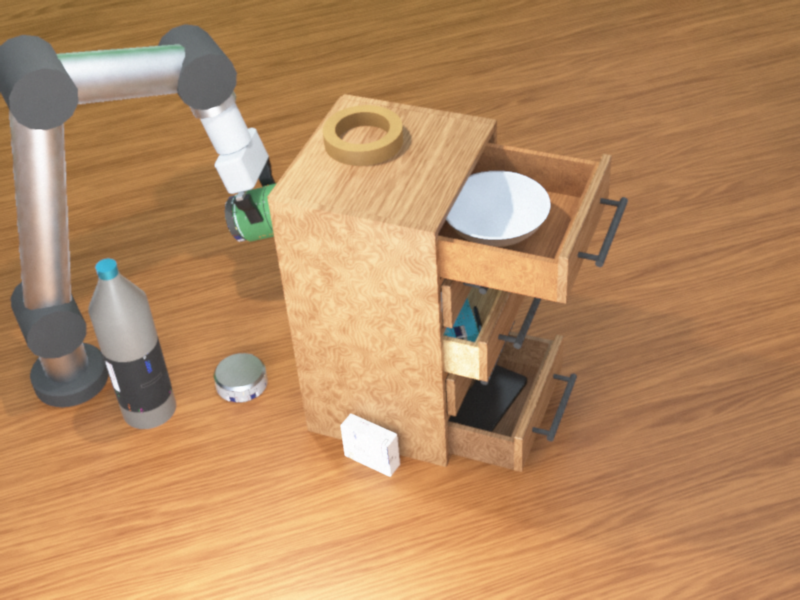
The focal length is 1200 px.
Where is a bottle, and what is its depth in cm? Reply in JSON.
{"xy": [131, 349], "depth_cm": 179.1}
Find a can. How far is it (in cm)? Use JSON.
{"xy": [240, 377], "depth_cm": 193.3}
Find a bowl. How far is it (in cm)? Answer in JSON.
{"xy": [499, 208], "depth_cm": 166.0}
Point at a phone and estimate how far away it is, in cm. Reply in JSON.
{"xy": [490, 400], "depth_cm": 188.2}
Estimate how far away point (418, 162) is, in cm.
161.1
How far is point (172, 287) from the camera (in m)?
2.15
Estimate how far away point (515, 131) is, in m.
2.44
